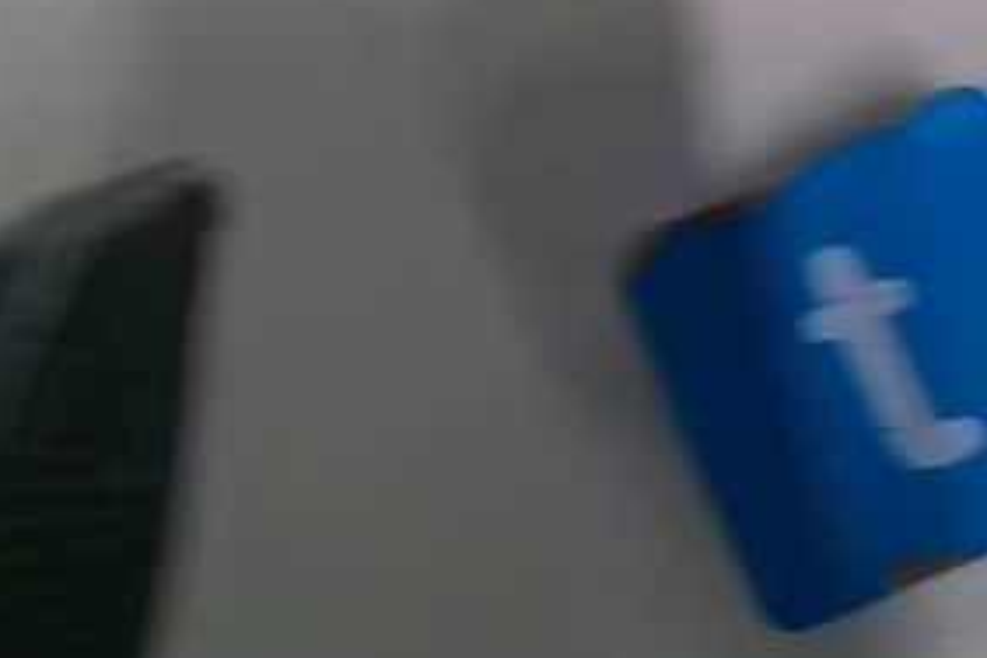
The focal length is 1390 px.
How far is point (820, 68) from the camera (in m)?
0.113
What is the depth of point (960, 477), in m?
0.094
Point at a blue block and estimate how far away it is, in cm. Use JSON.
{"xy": [897, 365], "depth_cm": 9.6}
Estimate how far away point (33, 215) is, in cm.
8.5
